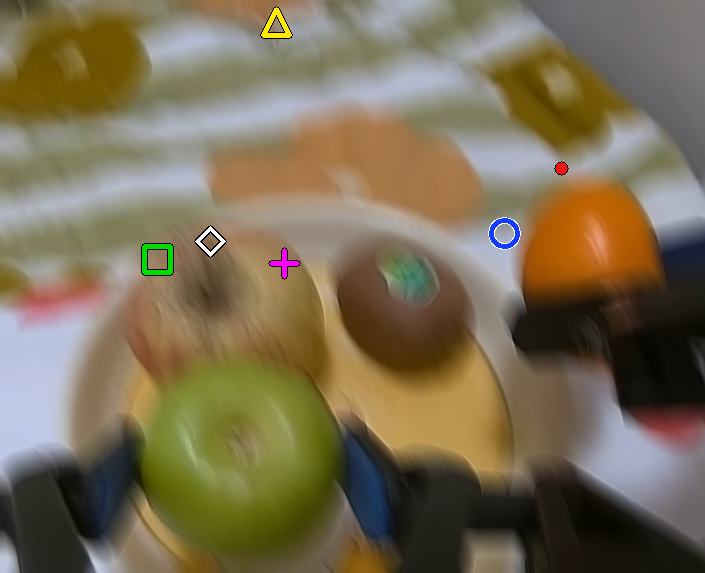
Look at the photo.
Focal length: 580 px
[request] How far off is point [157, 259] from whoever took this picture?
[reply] Approximately 200 mm
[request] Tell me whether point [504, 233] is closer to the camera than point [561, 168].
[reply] Yes
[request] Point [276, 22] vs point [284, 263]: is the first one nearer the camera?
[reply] No
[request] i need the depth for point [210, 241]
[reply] Approximately 203 mm
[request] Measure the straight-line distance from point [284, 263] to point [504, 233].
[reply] Approximately 185 mm
